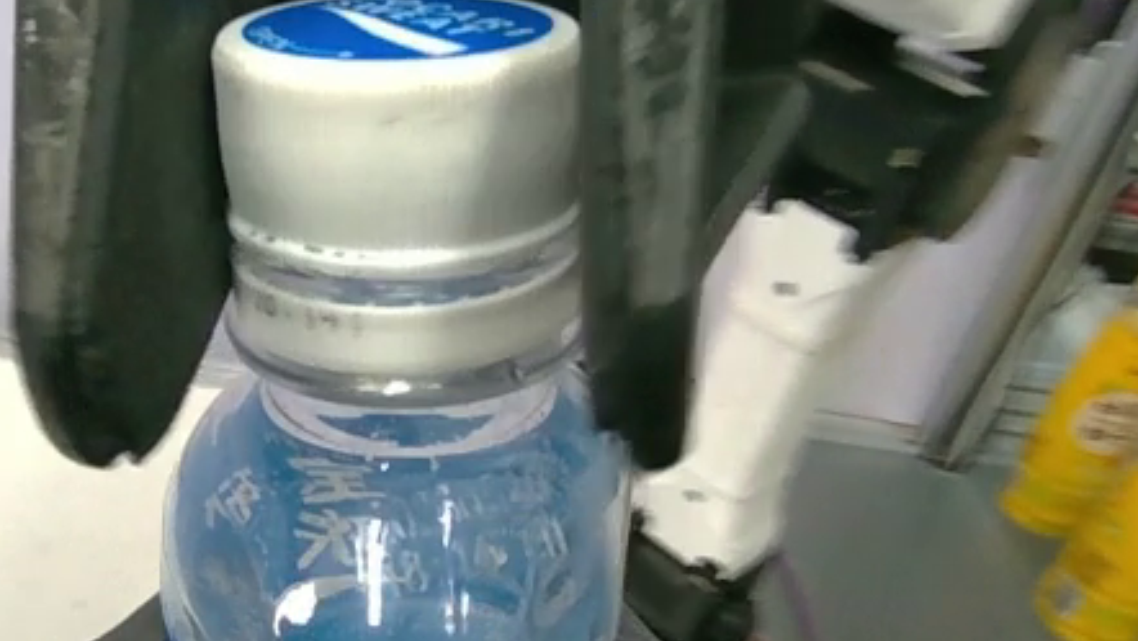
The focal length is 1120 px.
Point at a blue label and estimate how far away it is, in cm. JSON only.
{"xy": [369, 24], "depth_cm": 8.5}
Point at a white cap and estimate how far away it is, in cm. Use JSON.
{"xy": [390, 93], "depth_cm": 7.6}
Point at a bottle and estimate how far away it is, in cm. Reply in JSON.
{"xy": [1103, 397], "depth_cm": 75.2}
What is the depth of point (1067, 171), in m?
0.736
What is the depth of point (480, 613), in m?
0.092
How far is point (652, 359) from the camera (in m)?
0.069
